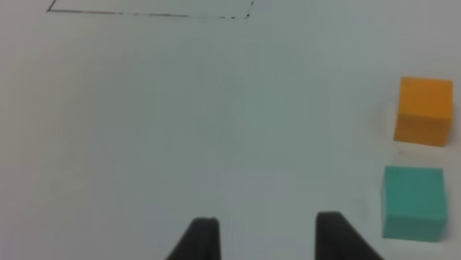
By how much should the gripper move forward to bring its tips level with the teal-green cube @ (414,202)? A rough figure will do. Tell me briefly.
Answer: 19 cm from the fingertips.
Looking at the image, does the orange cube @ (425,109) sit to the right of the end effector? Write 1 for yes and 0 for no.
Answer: 1
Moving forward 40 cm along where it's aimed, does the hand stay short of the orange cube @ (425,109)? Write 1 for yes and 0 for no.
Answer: 0
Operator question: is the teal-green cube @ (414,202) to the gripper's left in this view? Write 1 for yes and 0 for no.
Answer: 0
